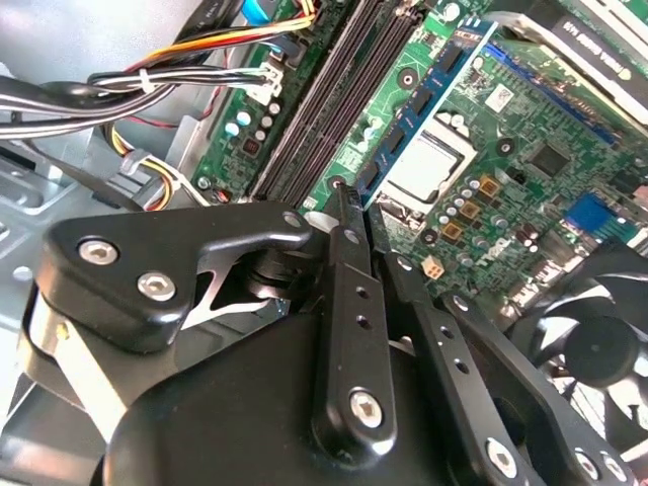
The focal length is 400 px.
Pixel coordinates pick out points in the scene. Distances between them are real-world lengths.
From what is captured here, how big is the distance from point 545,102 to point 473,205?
2.78 inches

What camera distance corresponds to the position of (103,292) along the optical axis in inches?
2.68

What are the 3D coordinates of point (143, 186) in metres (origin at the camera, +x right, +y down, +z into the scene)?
(-0.104, -0.031, 0.231)

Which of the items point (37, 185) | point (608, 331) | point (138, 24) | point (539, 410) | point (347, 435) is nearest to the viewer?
point (347, 435)

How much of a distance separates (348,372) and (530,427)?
0.051 meters

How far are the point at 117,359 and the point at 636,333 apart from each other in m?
0.219

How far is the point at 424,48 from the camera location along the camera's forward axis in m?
0.216

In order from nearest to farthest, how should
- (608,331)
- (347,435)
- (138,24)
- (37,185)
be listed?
(347,435) → (608,331) → (138,24) → (37,185)

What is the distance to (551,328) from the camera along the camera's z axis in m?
0.233

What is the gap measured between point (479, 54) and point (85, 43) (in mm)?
223

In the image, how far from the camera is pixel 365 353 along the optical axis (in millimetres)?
77

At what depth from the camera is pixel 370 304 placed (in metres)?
0.094

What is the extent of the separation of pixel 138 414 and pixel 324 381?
0.029 metres

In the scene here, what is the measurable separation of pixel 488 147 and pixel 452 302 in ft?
0.518

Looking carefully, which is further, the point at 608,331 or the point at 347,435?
the point at 608,331

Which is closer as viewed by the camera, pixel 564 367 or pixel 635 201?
pixel 564 367

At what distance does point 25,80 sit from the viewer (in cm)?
23.7

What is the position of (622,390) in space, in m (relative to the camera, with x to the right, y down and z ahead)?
(0.138, 0.070, 0.183)

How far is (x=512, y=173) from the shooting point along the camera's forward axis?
0.252 metres

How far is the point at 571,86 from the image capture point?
6.81 inches

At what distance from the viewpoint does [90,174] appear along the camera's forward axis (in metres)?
0.189

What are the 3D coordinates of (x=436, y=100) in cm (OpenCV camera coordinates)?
(4.3, -5.3, 15.2)

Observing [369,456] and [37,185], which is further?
[37,185]
